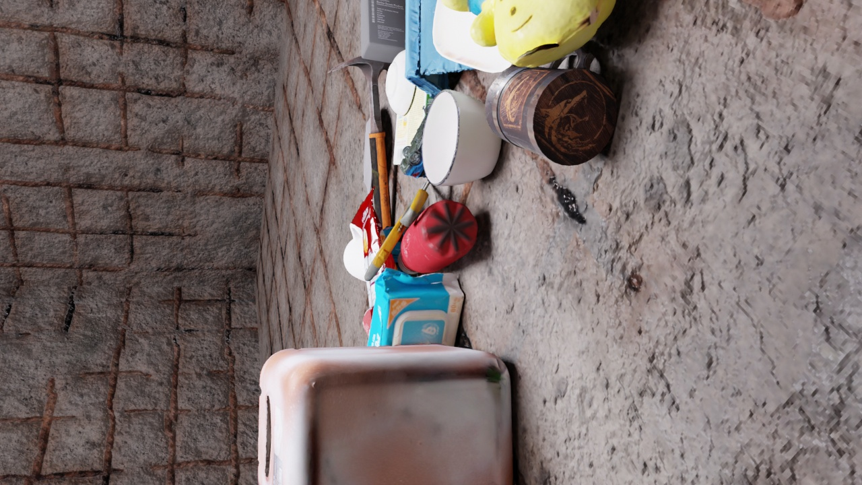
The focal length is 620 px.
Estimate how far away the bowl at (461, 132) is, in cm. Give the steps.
Edges: (449, 89), (449, 186)
Real size: about 11.7 cm
Size in pixels = 186 - 89 = 97 px
Distance from the camera = focal length * real size / size in pixels = 620 * 11.7 / 97 = 74.8 cm
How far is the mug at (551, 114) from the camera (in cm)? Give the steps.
Edges: (485, 107), (618, 107)
Real size: about 12.1 cm
Size in pixels = 618 - 485 = 133 px
Distance from the camera = focal length * real size / size in pixels = 620 * 12.1 / 133 = 56.4 cm
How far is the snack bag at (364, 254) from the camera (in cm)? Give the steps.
Edges: (375, 187), (368, 309)
Real size: about 18.8 cm
Size in pixels = sqrt((375 - 368)^2 + (309 - 187)^2) = 122 px
Distance from the camera = focal length * real size / size in pixels = 620 * 18.8 / 122 = 95.5 cm
